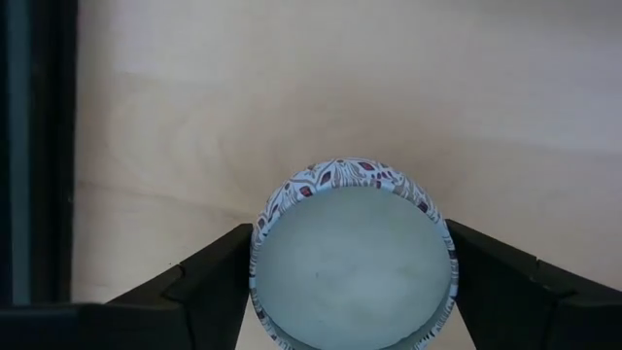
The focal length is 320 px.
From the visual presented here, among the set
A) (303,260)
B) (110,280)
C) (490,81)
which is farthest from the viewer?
(110,280)

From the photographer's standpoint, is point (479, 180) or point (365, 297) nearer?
point (365, 297)

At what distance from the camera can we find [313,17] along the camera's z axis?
117mm

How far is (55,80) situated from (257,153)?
8.1 cm

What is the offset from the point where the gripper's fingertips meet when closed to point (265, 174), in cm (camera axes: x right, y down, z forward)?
(-3.0, -2.1, 2.3)

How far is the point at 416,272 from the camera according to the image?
0.308 feet

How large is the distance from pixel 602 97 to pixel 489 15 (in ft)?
0.18

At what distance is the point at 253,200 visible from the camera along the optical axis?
0.14m

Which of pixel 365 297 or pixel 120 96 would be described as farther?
pixel 120 96

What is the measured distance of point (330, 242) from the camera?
95 mm

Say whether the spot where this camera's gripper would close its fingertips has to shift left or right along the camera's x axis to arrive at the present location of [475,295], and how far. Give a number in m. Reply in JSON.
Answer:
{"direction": "right", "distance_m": 0.033}

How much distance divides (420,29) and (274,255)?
0.10 metres

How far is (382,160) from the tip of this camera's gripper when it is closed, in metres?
0.04

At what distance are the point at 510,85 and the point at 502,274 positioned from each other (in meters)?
0.08

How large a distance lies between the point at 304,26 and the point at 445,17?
0.05 meters

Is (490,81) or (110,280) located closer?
(490,81)

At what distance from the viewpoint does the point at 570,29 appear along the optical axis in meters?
0.11

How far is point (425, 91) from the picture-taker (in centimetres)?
12.2

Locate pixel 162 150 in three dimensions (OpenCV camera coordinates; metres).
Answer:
(-0.064, -0.012, 0.132)

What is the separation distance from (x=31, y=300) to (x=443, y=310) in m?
0.16

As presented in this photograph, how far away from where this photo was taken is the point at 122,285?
14.8cm

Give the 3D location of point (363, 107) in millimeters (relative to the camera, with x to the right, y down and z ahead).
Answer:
(20, -28, 124)

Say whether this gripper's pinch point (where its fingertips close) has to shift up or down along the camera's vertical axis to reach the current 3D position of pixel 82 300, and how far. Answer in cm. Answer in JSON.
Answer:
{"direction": "down", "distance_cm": 4.0}

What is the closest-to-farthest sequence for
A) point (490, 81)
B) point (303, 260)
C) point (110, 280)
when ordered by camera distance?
point (303, 260) → point (490, 81) → point (110, 280)

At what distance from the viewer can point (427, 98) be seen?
0.12 m

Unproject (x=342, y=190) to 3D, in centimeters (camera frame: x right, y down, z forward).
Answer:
(0.8, 0.3, 8.9)

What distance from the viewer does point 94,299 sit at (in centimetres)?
15.1
